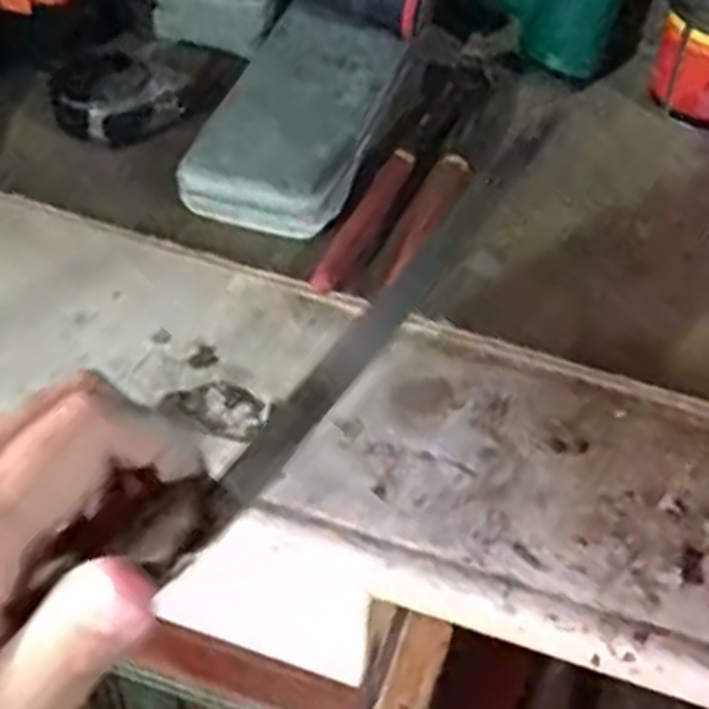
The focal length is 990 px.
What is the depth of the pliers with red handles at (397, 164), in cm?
58.4
